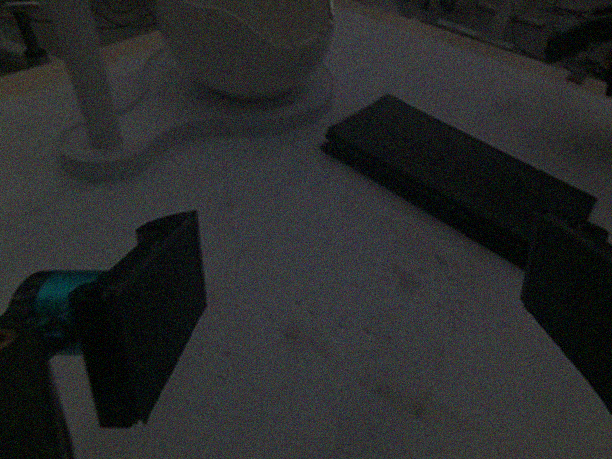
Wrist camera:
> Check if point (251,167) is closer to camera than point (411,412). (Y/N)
N
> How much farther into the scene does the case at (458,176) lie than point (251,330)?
8.2 cm
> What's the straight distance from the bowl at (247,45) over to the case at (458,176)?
17.2 cm
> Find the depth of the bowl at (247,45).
28.4 cm
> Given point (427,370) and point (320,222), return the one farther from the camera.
Point (320,222)
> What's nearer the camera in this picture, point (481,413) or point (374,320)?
Point (481,413)
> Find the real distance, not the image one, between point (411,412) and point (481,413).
3.3 cm
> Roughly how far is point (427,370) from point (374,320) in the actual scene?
3.6 cm
